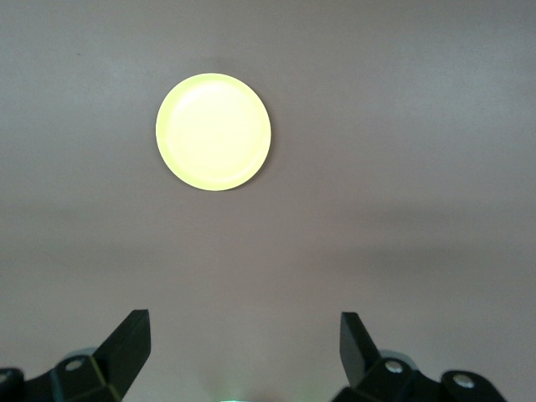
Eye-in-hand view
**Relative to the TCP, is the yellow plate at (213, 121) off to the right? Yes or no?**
no

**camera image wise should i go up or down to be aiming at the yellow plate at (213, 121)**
up

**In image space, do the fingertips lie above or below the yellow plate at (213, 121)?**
below

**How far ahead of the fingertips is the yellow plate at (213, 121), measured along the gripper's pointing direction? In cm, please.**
38

